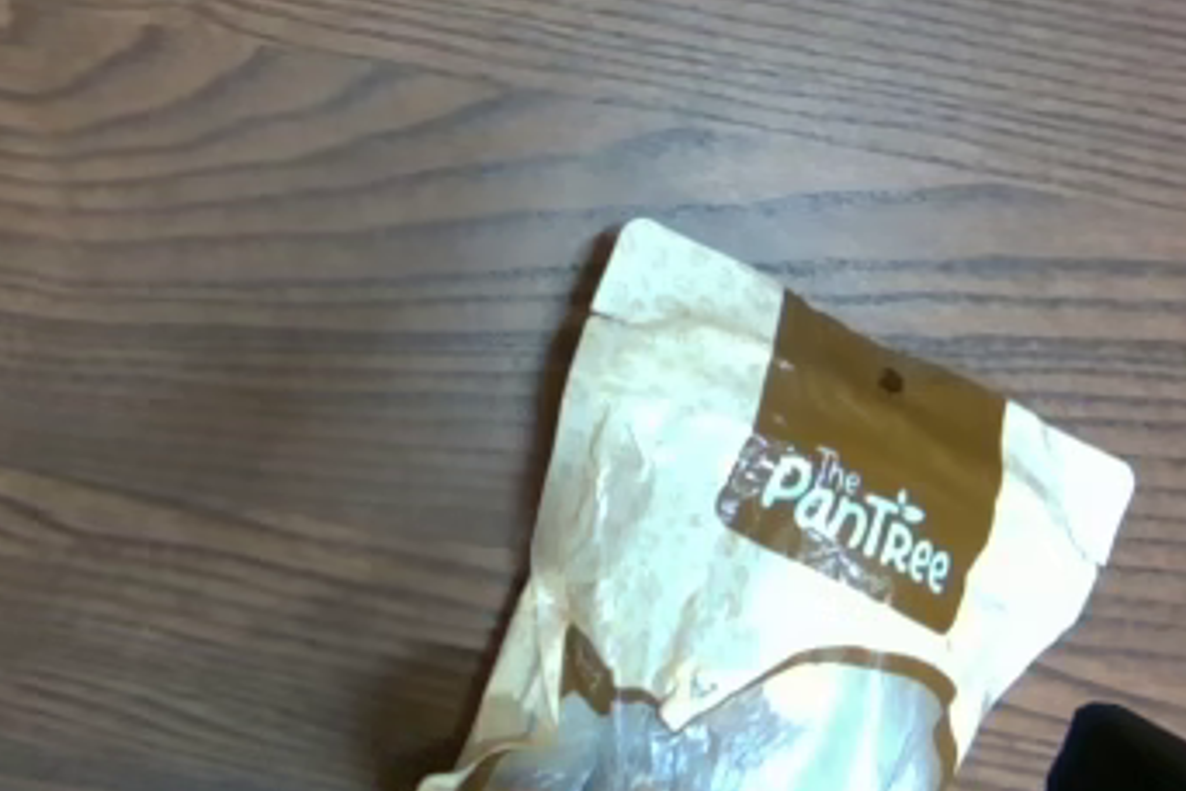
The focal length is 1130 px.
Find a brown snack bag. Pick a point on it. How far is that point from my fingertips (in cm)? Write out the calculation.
Where the fingertips would meet: pixel (475, 759), depth: about 9.5 cm
Brown snack bag: pixel (823, 525), depth: about 26.0 cm
Forward = object depth - fingertip depth = 26.0 - 9.5 = 16.5 cm
Right of the fingertips: about 7.9 cm
Down from the fingertips: about 0.4 cm
Distance = sqrt(forward^2 + right^2 + down^2) = sqrt(16.5^2 + 7.9^2 + 0.4^2) = 18.3 cm
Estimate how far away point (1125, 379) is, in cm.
29.7
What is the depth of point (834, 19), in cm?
29.7
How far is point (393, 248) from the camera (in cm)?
29.7
